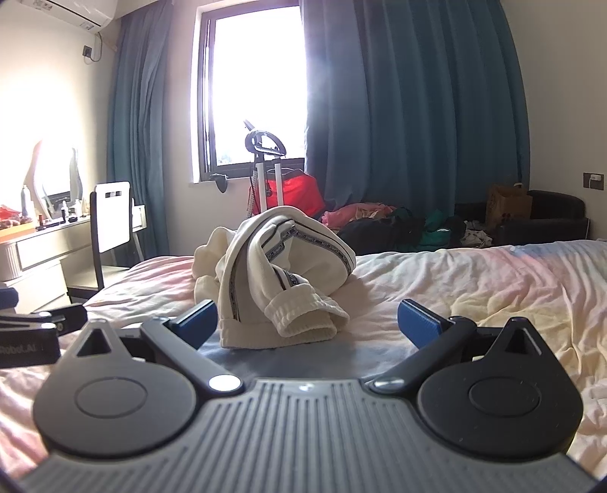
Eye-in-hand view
Input: How far back from the lens is the spot at pixel [410, 20]? Measure in feet.
Output: 4.6
Input: how far away is the spot at pixel [428, 256] from the camera in this shot
Measure in feet.
Output: 2.3
Input: Along the viewing direction, how far away is the spot at pixel [254, 9]? Measure in feet.
Output: 5.3
Input: What distance separates the spot at pixel [286, 357] from the camera? Measure in feet.
Output: 1.2
